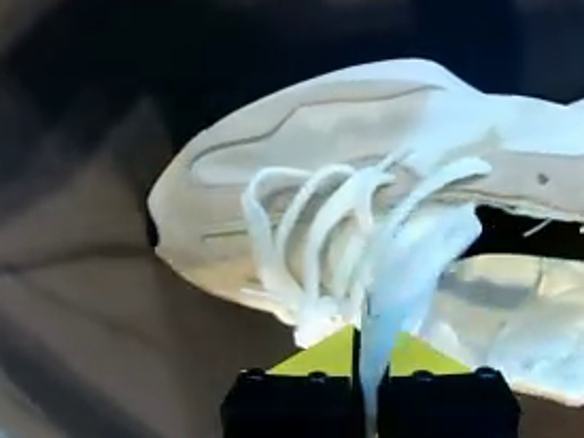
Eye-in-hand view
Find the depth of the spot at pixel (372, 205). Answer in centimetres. Depth: 12.2 cm.
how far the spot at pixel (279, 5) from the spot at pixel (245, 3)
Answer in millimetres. Looks like 18 mm.
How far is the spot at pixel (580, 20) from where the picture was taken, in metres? Around 0.168 m.
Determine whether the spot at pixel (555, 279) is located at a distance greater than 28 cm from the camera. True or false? false
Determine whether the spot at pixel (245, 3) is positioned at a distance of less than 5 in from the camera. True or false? false
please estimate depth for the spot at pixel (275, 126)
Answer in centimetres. It's 17.0 cm away.
